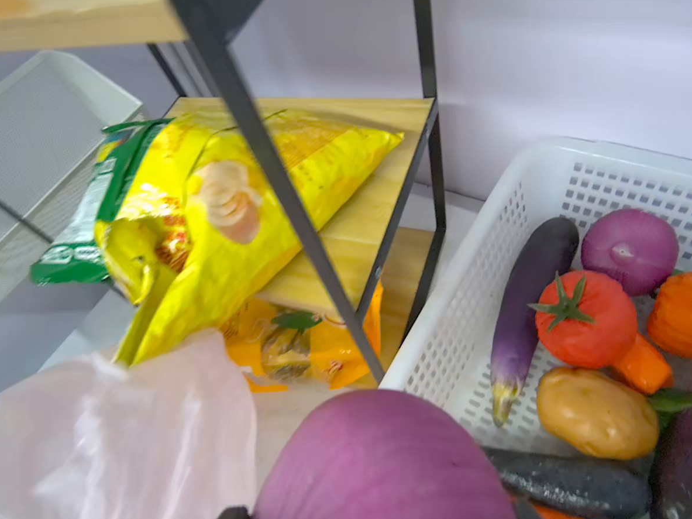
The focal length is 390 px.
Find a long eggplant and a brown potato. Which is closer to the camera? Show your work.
Long eggplant: at (547, 254), depth ≈ 38.0 cm
Brown potato: at (594, 412), depth ≈ 30.1 cm
Comparison: 30.1 < 38.0
Closer to the camera: brown potato
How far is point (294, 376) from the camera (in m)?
0.386
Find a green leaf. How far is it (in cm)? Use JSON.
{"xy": [668, 401], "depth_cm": 31.0}
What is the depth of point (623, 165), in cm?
35.2
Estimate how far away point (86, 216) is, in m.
0.313
